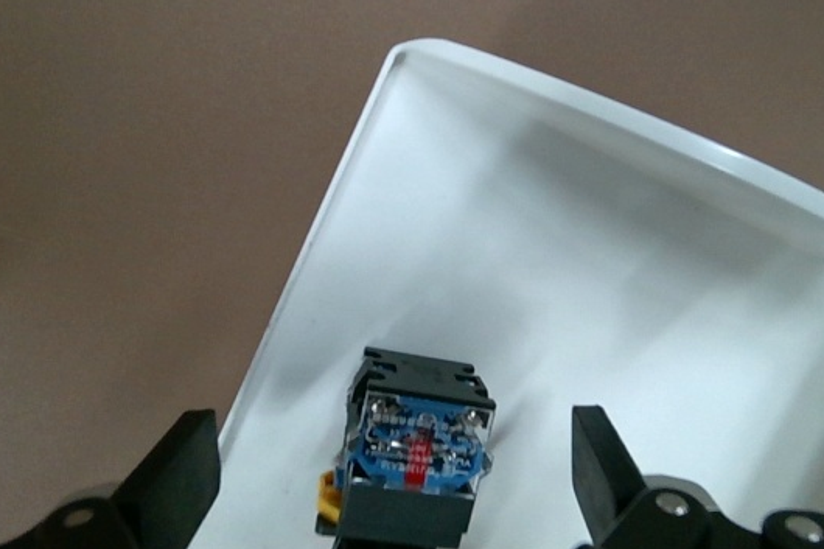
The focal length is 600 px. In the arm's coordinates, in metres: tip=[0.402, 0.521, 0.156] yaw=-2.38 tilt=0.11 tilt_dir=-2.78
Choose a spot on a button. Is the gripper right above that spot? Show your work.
Button: pixel (418, 444)
Where the gripper would land: (394, 417)
Offset right in the picture ≈ 0.005 m
Offset up in the picture ≈ 0.005 m (as if seen from straight overhead; perspective puts the point's pixel below the landing spot)
Picture right, in the arm's axes = (cos(yaw), sin(yaw)) = (cos(-2.38), sin(-2.38)) = (-0.724, -0.690)
Picture up, in the arm's axes = (-sin(yaw), cos(yaw)) = (0.690, -0.724)
Move = offset right · picture right + offset up · picture up = 0.005 · (-0.724, -0.690) + 0.005 · (0.690, -0.724) = (0.000, -0.007) m
Target = tip + move = (0.402, 0.521) + (0.000, -0.007) = (0.402, 0.514) m
Distance to move = √(0.000² + (-0.007)²) = 0.007 m
Lined up (within 0.02 m)? 0.007 < 0.02, so yes
